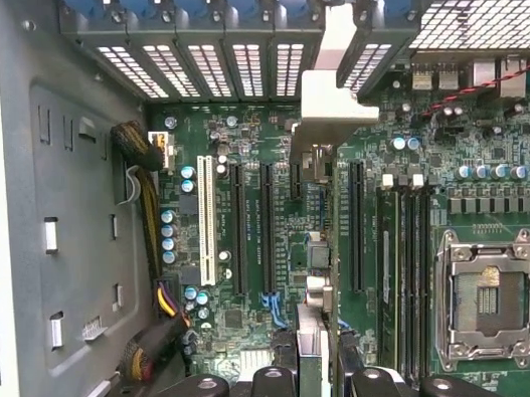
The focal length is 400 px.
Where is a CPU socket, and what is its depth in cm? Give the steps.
Location: (486, 279)
Endpoints: (486, 244), (487, 358)
Apparent size = sqrt((487 - 486)**2 + (358 - 244)**2) = 114 px
Real size ~ 8.3 cm
Depth = focal length * real size / apparent size = 400 * 8.3 / 114 = 29.1 cm
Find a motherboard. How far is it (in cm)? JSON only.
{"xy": [440, 206], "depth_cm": 27.9}
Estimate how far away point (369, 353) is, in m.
0.280
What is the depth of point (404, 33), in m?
0.169
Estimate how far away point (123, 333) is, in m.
0.222
